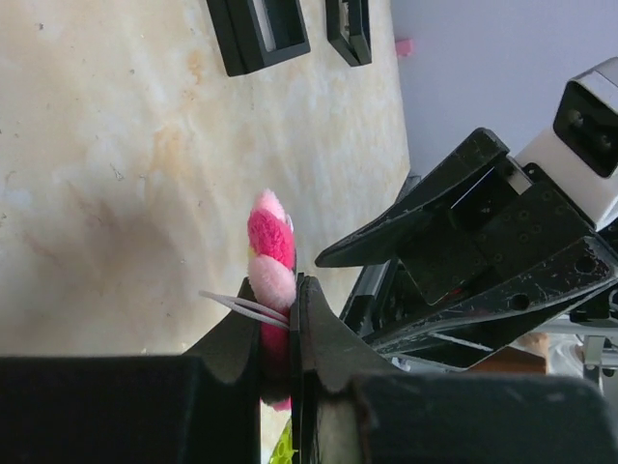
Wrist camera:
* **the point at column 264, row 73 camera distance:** 0.25 m.
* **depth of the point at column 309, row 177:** 0.30 m.
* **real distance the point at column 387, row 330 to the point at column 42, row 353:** 0.15 m.
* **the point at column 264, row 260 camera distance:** 0.11 m.
